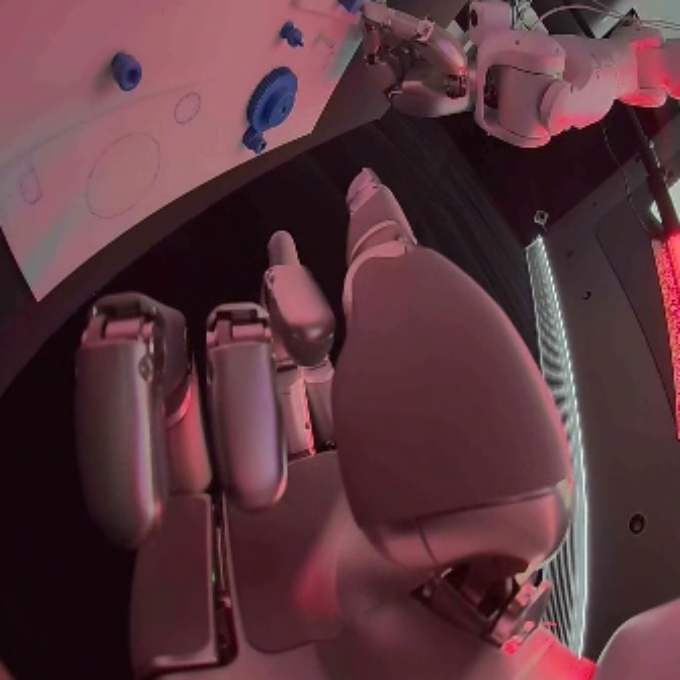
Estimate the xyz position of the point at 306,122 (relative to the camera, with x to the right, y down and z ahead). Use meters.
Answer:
(-0.053, -0.252, 0.344)

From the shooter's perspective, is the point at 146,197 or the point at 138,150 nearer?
the point at 138,150

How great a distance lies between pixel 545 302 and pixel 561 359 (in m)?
0.55

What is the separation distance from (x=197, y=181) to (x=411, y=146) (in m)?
1.68

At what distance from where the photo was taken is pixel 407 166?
4.517 ft

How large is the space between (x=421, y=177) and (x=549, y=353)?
4.344 ft

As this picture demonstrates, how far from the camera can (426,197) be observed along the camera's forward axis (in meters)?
1.38

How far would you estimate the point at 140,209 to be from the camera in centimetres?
19.0

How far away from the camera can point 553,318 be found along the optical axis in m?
1.68

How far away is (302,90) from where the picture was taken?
268mm

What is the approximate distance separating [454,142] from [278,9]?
2.58 m

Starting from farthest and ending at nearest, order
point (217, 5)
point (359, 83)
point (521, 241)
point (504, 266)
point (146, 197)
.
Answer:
point (521, 241), point (504, 266), point (359, 83), point (146, 197), point (217, 5)

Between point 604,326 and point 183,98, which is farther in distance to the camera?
point 604,326

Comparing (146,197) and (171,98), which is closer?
(171,98)

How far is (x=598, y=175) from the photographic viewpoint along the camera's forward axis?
1.75 m

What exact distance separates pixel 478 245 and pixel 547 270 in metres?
1.01

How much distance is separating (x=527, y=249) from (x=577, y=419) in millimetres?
1688

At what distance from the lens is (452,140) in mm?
2105

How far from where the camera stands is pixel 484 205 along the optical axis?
6.791 ft

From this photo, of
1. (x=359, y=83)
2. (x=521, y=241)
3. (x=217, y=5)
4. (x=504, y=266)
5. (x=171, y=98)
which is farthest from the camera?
(x=521, y=241)

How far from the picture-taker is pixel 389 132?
140.7cm

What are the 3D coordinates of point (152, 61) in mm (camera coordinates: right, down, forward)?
(-112, -121, 101)

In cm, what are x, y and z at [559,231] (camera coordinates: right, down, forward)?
(216.6, -79.0, 204.4)
